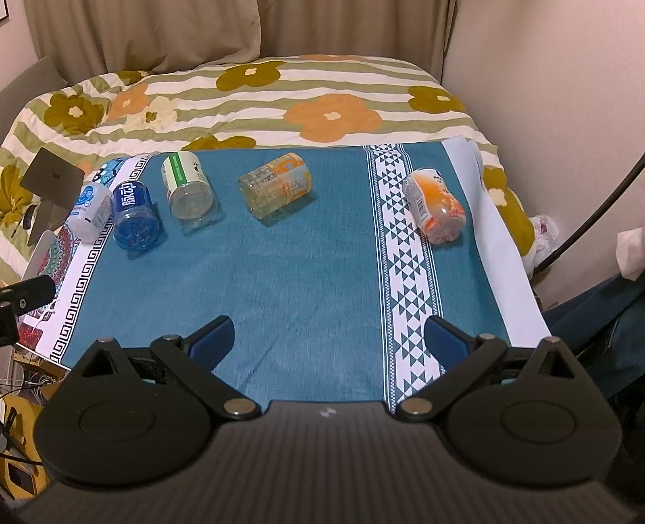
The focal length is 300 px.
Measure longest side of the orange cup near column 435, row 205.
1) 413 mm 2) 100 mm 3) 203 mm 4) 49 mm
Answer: 2) 100 mm
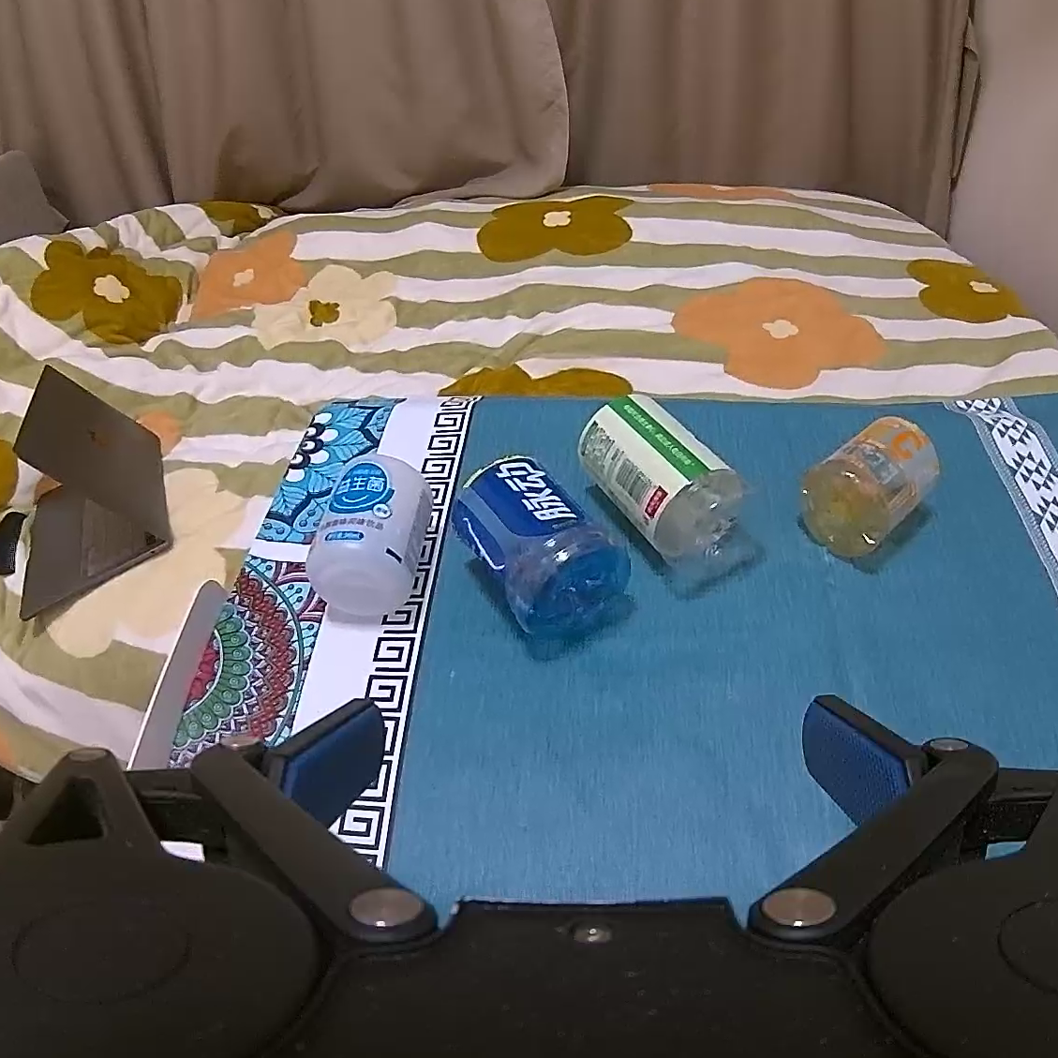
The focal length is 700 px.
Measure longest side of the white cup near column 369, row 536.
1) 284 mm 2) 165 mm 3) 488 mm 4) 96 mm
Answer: 4) 96 mm
